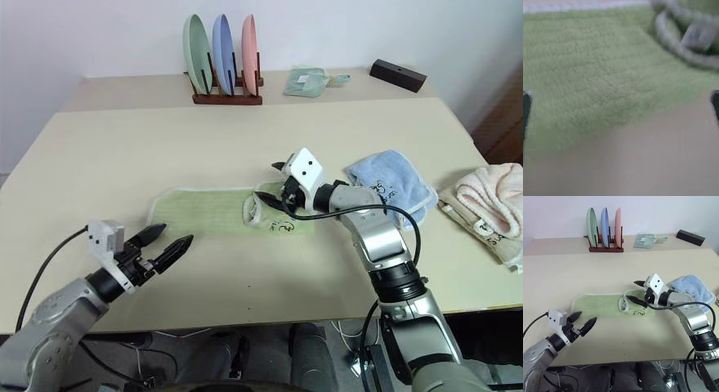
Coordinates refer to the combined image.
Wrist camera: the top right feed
(1) How far away does the towel at x=553, y=70 sit from the point where this was shot?
Solution: 157 millimetres
(2) How far away does the surface at x=553, y=97 sit from the point where this was shot?
Solution: 146 millimetres
(3) How far away does the surface at x=625, y=111 sit from the point where this was shot?
Solution: 163 millimetres
(4) How far away does the surface at x=561, y=17 sit from the point where this was shot?
Solution: 191 millimetres
(5) How far away does the surface at x=603, y=16 sit from the point where this was shot?
Solution: 216 millimetres
